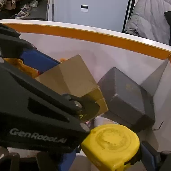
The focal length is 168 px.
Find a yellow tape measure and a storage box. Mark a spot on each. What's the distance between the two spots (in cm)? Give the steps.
Yellow tape measure: at (111, 146), depth: about 13.3 cm
Storage box: at (102, 35), depth: about 21.7 cm
Offset across the image: about 13.0 cm
Depth offset = 21.7 - 13.3 = 8.4 cm
Straight-line distance = sqrt(offset across the image^2 + depth offset^2) = sqrt(13.0^2 + 8.4^2) = 15.5 cm
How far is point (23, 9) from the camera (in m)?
2.183
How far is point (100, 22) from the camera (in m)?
1.768
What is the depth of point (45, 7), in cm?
240.7
